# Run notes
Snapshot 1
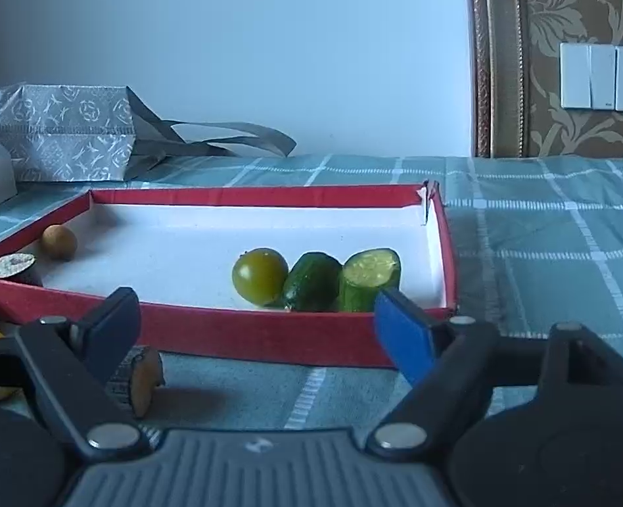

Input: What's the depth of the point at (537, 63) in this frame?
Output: 58.4 cm.
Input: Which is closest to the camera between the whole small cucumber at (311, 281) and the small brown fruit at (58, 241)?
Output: The whole small cucumber.
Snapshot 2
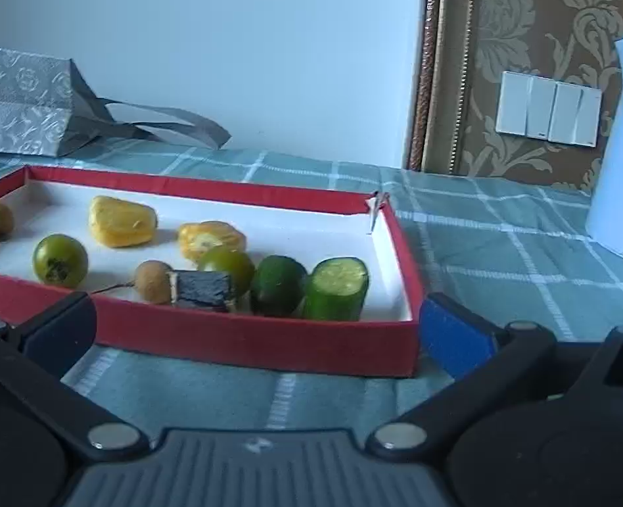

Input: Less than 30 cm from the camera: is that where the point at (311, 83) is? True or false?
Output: False.
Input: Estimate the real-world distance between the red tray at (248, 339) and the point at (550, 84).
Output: 61.4 cm.
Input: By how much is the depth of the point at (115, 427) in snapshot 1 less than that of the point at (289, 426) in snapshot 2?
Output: 15.0 cm.
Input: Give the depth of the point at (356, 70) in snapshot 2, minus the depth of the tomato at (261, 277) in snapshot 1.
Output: 43.0 cm.
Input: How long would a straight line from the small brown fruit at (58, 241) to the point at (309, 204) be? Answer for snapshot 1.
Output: 20.9 cm.
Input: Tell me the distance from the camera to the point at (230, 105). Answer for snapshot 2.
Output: 75.6 cm.
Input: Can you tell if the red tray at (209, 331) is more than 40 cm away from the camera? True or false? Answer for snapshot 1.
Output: False.
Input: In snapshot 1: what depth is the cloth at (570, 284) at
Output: 29.4 cm.
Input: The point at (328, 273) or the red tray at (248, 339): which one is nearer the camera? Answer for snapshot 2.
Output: The red tray at (248, 339).
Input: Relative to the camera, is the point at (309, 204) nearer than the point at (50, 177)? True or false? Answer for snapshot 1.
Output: True.
